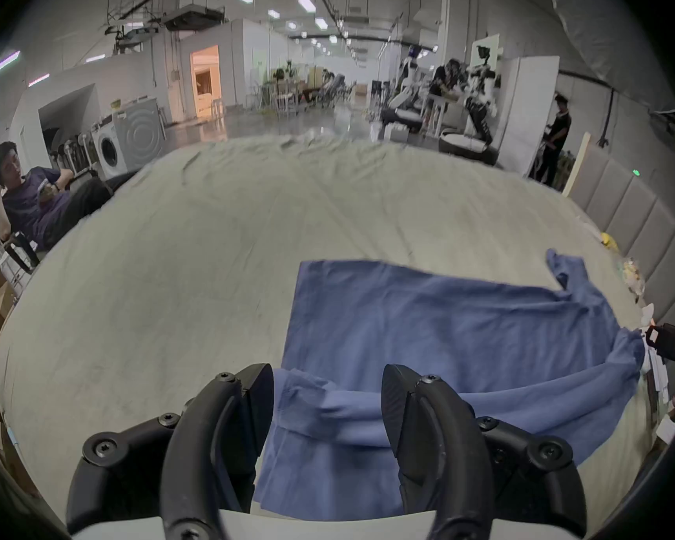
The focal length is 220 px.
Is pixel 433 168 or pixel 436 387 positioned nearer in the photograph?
pixel 436 387

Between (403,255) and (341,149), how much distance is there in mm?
490

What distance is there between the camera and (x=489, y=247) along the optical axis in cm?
33.3

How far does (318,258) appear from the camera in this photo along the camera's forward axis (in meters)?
0.284

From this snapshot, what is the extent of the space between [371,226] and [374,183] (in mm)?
169

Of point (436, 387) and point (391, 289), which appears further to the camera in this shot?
point (391, 289)

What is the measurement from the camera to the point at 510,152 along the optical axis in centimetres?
218.4

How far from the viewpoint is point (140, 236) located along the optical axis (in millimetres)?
304

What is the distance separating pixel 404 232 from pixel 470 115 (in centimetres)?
275.4

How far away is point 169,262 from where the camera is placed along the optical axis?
0.862ft

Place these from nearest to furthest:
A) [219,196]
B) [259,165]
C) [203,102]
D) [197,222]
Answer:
1. [197,222]
2. [219,196]
3. [259,165]
4. [203,102]

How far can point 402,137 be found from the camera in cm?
272.6

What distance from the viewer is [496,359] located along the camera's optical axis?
0.640 ft

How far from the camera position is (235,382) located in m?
0.079

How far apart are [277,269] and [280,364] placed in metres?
0.120

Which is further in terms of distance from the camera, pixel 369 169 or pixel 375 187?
pixel 369 169

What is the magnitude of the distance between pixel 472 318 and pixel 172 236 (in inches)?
17.90

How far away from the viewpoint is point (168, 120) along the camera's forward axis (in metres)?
4.306

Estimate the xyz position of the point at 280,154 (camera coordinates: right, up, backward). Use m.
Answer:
(-0.161, 0.333, -0.575)

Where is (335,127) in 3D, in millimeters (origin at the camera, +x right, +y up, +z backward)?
(-15, 2362, -3235)

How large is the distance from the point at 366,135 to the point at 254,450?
3559 millimetres

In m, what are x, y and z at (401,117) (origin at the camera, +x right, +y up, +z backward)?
(1.049, 2.449, -2.967)

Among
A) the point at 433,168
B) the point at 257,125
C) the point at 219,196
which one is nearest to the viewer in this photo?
the point at 219,196
